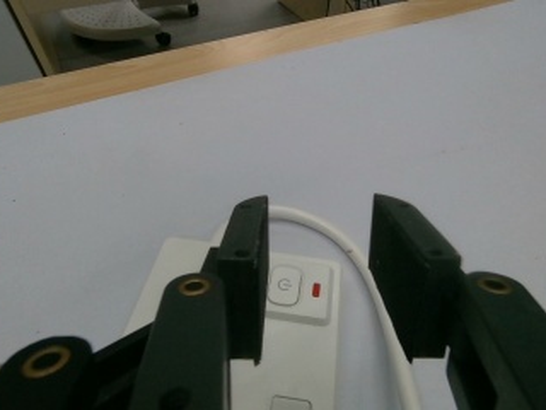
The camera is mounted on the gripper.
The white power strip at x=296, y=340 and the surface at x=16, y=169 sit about 0.22 metres from each other.
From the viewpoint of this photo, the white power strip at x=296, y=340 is 0.15 metres away.
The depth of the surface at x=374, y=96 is 0.31 metres.
